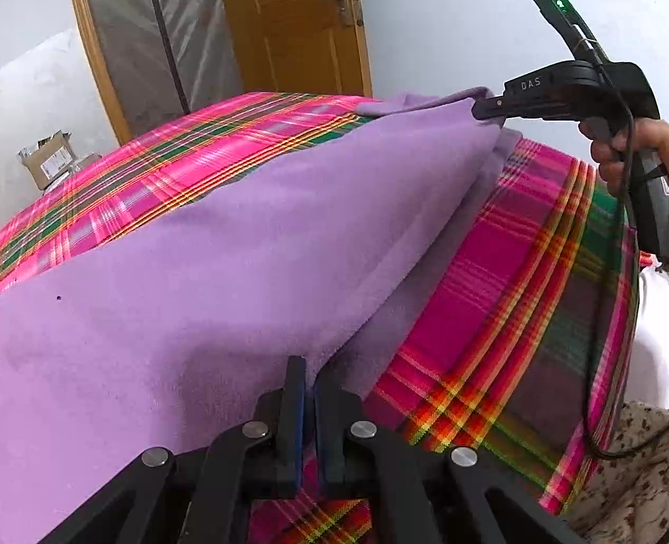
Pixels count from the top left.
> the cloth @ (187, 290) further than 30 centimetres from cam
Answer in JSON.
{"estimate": false}
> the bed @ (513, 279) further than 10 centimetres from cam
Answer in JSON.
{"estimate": true}
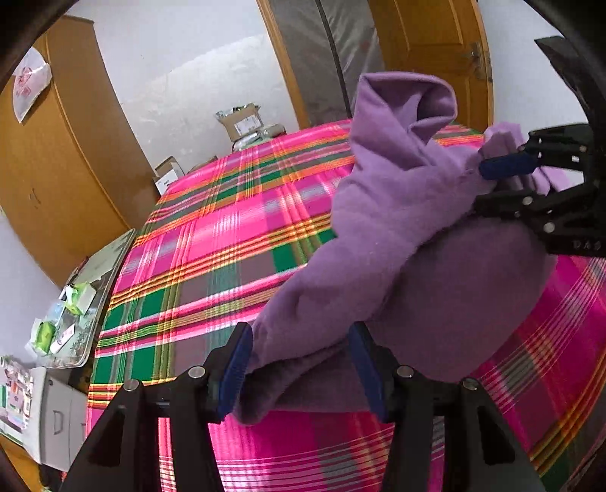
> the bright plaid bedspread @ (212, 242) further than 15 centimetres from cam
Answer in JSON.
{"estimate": true}
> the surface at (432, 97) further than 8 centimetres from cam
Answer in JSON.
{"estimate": true}
